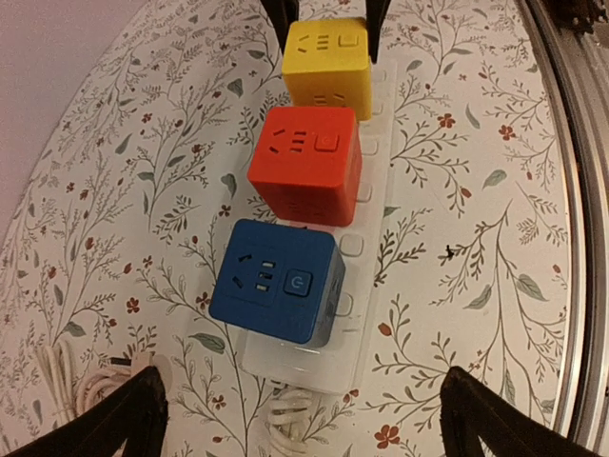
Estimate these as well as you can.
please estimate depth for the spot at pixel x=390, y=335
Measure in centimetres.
About 22.5 centimetres.
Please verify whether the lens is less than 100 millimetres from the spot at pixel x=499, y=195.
no
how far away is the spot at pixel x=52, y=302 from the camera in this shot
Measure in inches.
11.8 inches or so.
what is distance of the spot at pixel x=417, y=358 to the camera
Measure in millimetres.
Estimated at 214 millimetres.
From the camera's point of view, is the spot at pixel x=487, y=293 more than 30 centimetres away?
no
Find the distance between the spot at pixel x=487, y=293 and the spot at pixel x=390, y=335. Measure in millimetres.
approx 83 millimetres
